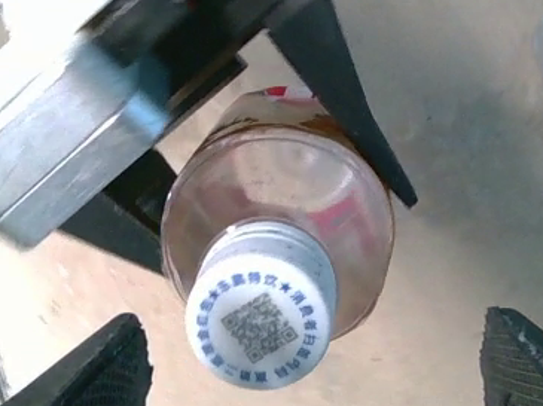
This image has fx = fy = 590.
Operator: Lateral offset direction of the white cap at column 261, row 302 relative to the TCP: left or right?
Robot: left
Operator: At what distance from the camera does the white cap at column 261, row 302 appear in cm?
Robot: 11.3 centimeters
